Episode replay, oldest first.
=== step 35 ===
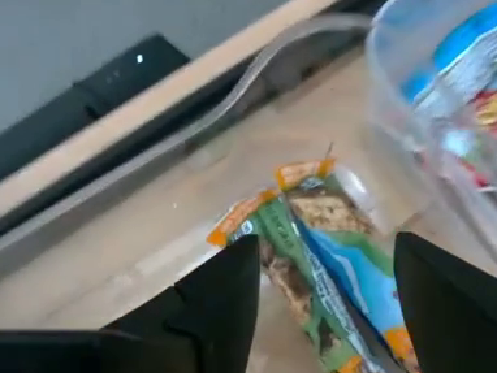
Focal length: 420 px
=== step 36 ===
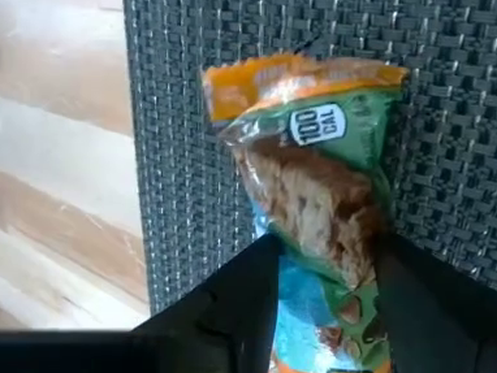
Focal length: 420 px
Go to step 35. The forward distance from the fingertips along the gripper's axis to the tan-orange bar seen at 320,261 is 2.6 in.
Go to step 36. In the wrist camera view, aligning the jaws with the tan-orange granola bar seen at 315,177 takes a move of 0.2 in to the left and 1.0 in up.
